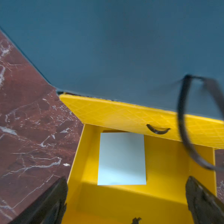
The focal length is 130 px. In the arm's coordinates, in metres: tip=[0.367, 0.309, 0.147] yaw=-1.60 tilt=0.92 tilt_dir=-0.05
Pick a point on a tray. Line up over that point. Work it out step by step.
Tray: at (121, 158)
Where the gripper would land: (124, 180)
Offset right in the picture ≈ -0.004 m
Offset up in the picture ≈ 0.030 m
Picture right, in the arm's axes = (cos(yaw), sin(yaw)) = (cos(-1.60), sin(-1.60)) = (-0.029, -1.000)
Picture up, in the arm's axes = (-sin(yaw), cos(yaw)) = (1.000, -0.029)
Move = offset right * picture right + offset up * picture up = -0.004 * (-0.029, -1.000) + 0.030 * (1.000, -0.029) = (0.030, 0.003) m
New position = tip + move = (0.367, 0.309) + (0.030, 0.003) = (0.397, 0.312) m
Distance to move = sqrt(0.030^2 + 0.003^2) = 0.030 m
Already lined up (within 0.02 m)? 0.030 >= 0.02, so no
